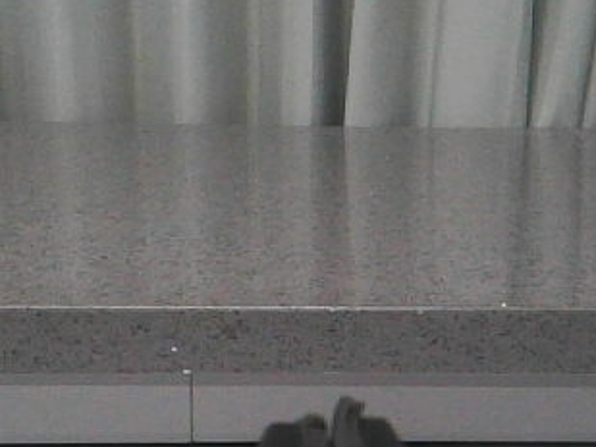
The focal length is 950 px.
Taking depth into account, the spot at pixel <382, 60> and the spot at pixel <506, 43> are 0.141 meters apart.
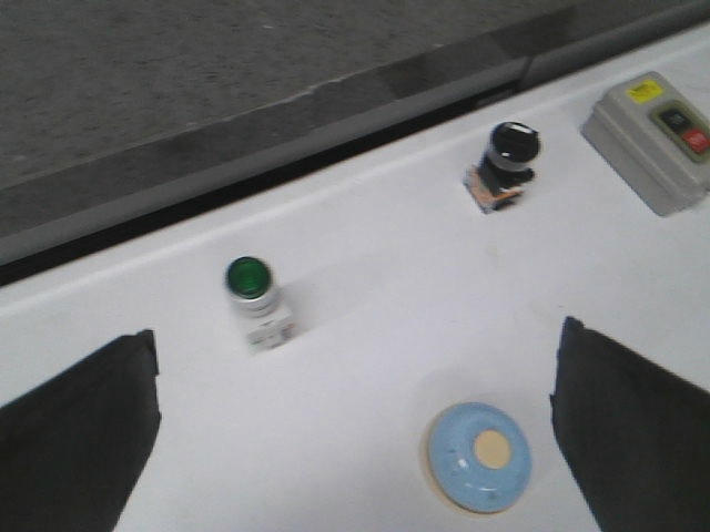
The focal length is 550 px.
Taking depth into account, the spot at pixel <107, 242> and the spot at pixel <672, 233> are 0.410 meters apart.
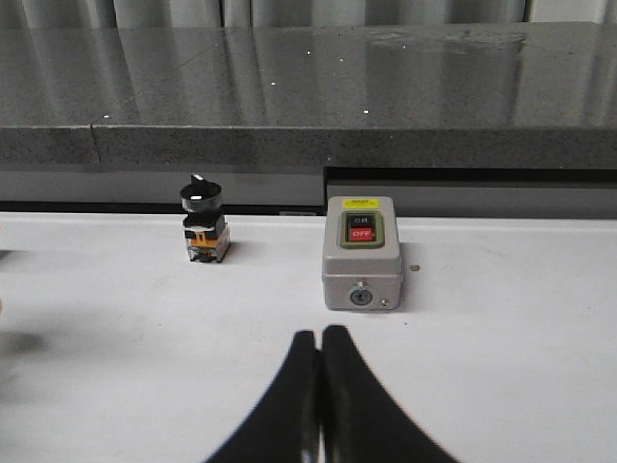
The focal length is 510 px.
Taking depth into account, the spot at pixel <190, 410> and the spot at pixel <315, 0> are 0.954 meters apart.
